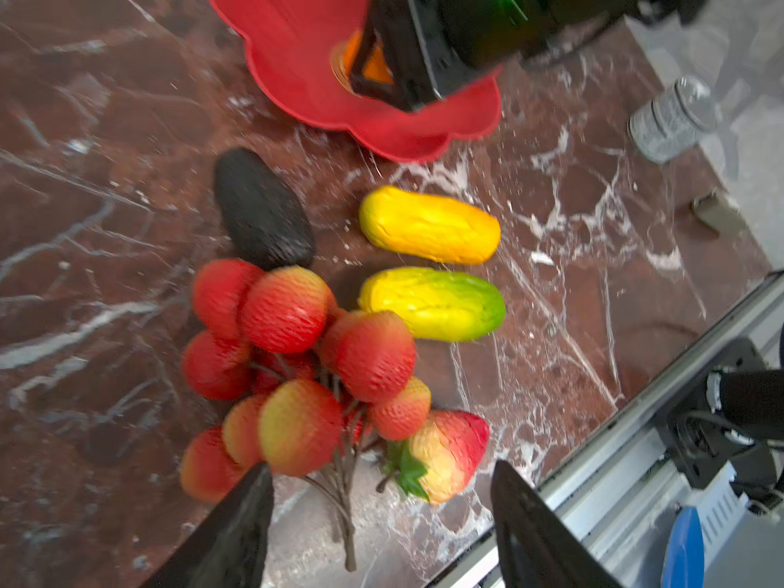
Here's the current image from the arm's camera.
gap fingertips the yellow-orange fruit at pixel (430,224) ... 19.1 centimetres
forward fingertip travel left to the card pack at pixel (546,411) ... not in view
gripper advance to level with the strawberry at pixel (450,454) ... 7.5 centimetres
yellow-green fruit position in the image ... (432,305)
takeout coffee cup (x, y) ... can't see any takeout coffee cup
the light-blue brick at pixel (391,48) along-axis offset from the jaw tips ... can't see any light-blue brick
